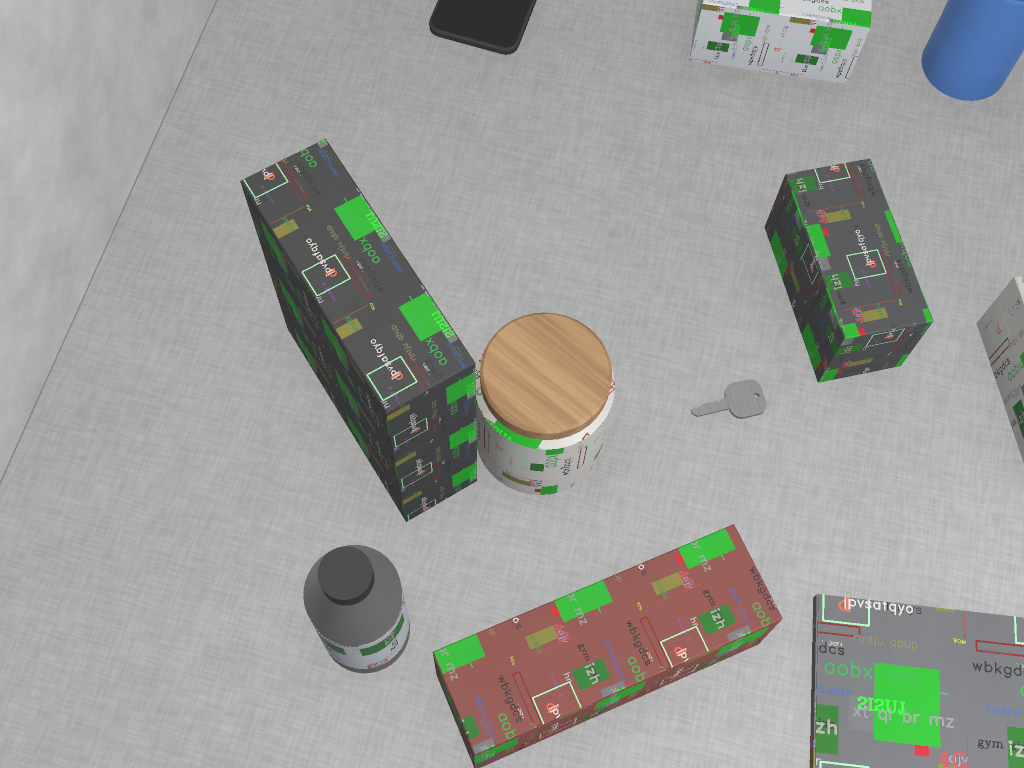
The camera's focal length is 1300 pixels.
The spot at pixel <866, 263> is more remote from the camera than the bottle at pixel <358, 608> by 0.144 metres.
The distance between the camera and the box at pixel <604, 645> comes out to 0.760 metres.
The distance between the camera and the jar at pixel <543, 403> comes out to 0.778 metres.
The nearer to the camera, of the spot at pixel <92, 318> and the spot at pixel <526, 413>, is the spot at pixel <526, 413>.
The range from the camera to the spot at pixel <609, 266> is 0.945 metres.
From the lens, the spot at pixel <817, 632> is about 0.832 metres away.
